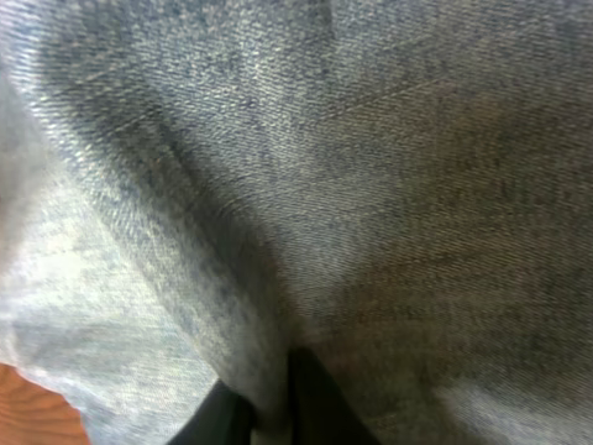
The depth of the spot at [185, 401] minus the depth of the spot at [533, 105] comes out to 3.3 inches.
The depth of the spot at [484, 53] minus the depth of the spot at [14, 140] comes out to -3.9 inches.
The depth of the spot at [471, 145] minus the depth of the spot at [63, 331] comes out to -4.1 inches.
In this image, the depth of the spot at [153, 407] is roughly 8.1 inches.
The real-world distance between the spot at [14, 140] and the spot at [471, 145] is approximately 9.1 inches.
